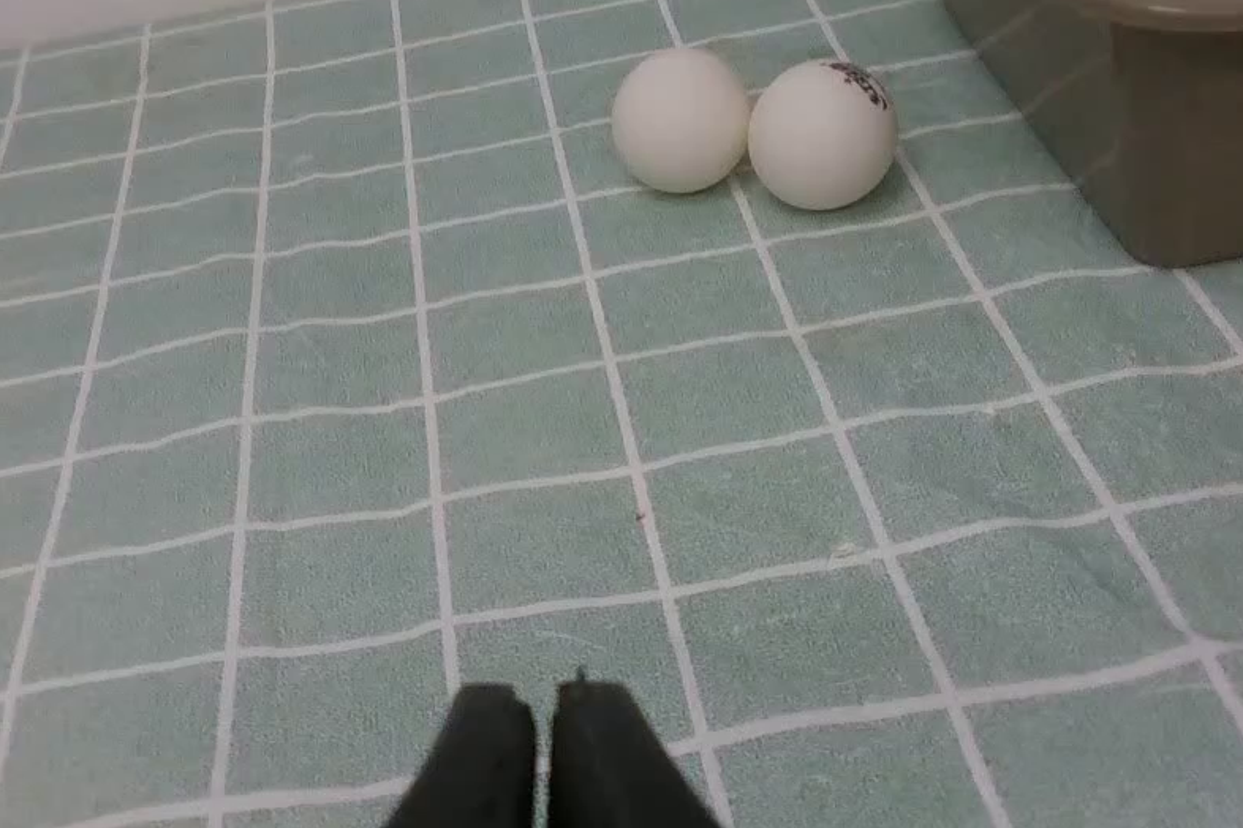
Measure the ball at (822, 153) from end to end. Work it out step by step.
Physical size ~ 3.9 cm
Opposite edges: (822, 62), (822, 209)
Size in pixels = 209 - 62 = 147 px
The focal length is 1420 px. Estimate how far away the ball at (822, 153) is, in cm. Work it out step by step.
Distance = focal length * physical size / size in pixels = 1420 * 3.9 / 147 = 37.7 cm
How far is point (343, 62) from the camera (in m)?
0.51
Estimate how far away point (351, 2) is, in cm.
54.2
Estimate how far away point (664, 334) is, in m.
0.37
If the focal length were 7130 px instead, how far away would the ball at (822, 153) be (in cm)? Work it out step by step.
Distance = focal length * physical size / size in pixels = 7130 * 3.9 / 147 = 189.2 cm
